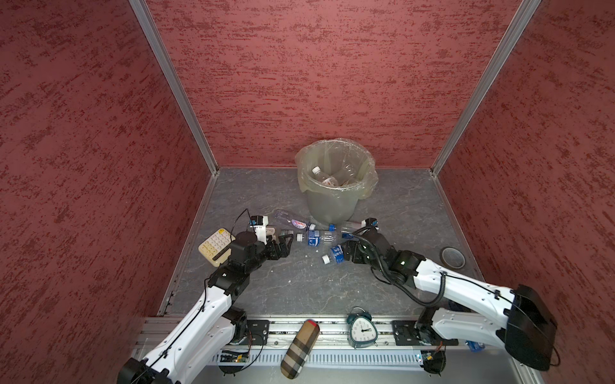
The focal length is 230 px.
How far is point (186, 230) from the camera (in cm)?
104.3
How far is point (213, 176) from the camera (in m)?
1.28
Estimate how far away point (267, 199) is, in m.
1.11
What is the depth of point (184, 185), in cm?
100.8
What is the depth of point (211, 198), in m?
1.13
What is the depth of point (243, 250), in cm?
59.6
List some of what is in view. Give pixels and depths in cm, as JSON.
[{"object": "red cap clear bottle", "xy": [347, 174], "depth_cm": 96.5}, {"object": "grey mesh waste bin", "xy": [334, 175], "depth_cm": 103.0}, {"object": "clear plastic bin liner", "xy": [335, 163], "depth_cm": 101.4}]
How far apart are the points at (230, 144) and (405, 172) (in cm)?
91.6
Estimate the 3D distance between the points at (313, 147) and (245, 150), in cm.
43.8
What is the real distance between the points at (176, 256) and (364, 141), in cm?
97.3
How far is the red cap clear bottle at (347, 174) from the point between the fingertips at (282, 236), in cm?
37.0
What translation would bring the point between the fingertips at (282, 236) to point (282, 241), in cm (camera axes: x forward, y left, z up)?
-9.5, -1.4, 0.2
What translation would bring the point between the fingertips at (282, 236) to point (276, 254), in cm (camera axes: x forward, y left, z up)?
-10.4, 0.3, -3.5
